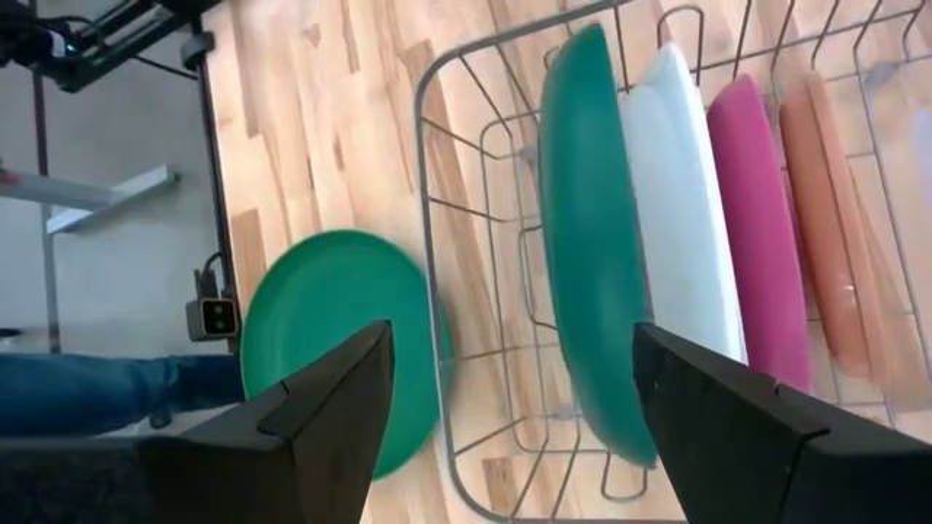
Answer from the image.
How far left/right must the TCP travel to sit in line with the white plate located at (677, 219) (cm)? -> Roughly 6.6 centimeters right.
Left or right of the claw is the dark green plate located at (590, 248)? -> Confirmed: right.
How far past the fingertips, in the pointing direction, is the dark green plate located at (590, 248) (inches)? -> Something like 2.5 inches.
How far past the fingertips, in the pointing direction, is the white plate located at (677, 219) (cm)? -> 7.4 centimeters.
